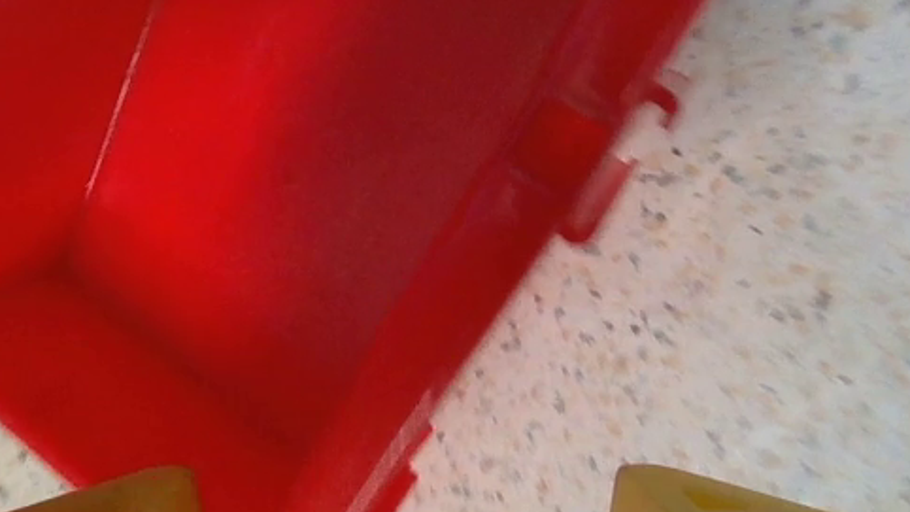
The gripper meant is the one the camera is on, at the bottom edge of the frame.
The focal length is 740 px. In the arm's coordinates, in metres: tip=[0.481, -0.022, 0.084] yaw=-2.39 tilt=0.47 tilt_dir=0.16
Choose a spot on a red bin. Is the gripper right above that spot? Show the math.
Red bin: pixel (208, 82)
Where the gripper would land: (533, 324)
Offset right in the picture ≈ -0.078 m
Offset up in the picture ≈ 0.051 m
Picture right, in the arm's axes = (cos(yaw), sin(yaw)) = (cos(-2.39), sin(-2.39)) = (-0.731, -0.683)
Picture up, in the arm's axes = (-sin(yaw), cos(yaw)) = (0.683, -0.731)
Move = offset right × picture right + offset up × picture up = -0.078 × (-0.731, -0.683) + 0.051 × (0.683, -0.731) = (0.092, 0.016) m
Target = tip + move = (0.481, -0.022) + (0.092, 0.016) = (0.573, -0.006) m
Length of the move = √(0.092² + 0.016²) = 0.093 m
Lined up (within 0.02 m)? 0.093 ≥ 0.02, so no
